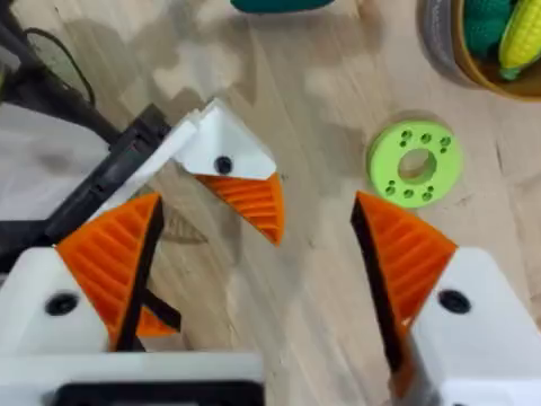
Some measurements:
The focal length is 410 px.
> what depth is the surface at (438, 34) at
About 324 millimetres.
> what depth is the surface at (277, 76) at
About 388 millimetres.
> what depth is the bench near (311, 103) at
About 397 millimetres.
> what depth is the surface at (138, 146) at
About 222 millimetres.
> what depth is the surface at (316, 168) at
About 420 millimetres.
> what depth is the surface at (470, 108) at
About 403 millimetres.
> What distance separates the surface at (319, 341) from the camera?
About 492 millimetres.
